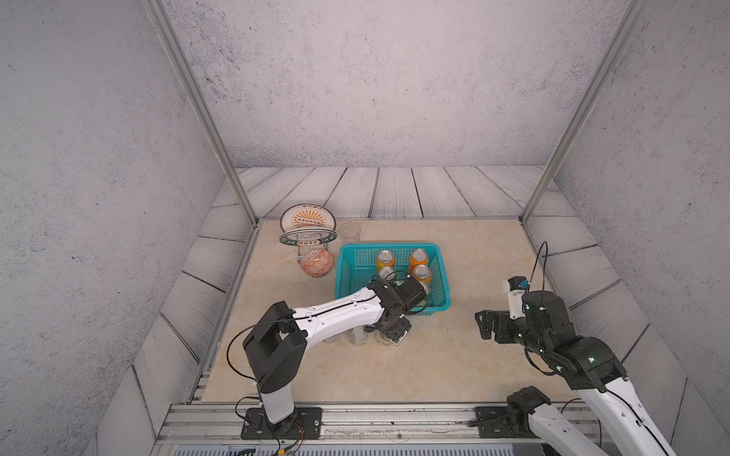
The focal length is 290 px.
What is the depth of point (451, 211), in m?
1.253
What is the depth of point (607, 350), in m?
0.468
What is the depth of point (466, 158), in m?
1.048
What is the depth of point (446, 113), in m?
0.927
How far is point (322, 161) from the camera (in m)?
1.061
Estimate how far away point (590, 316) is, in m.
0.910
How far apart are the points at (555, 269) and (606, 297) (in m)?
0.242
